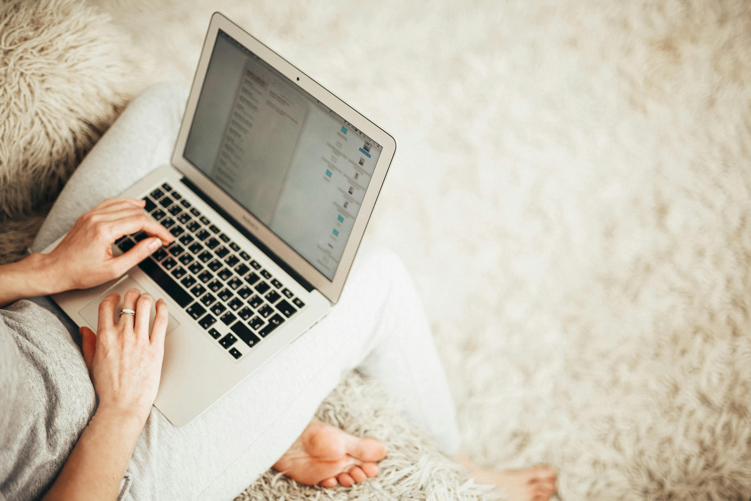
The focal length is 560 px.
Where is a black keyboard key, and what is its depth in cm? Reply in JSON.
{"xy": [165, 282], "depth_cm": 64.3}
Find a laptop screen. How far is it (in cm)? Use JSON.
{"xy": [280, 153], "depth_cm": 62.5}
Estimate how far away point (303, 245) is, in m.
0.640
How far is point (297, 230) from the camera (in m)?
0.639
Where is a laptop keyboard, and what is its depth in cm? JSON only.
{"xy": [212, 276], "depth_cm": 65.0}
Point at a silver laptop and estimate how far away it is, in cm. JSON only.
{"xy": [246, 217], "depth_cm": 67.7}
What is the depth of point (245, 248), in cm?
67.4
